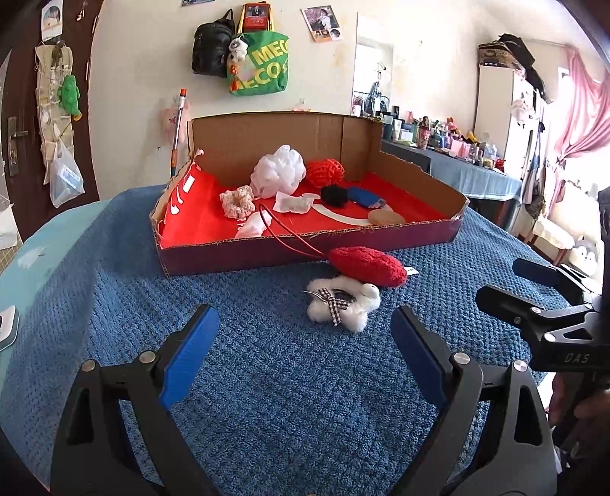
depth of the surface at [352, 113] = 135.0 centimeters
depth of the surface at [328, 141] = 42.5 centimeters
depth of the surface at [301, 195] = 38.8 centimeters
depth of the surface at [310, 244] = 20.7 centimeters
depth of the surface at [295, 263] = 23.0 centimeters
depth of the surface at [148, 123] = 103.9 centimeters
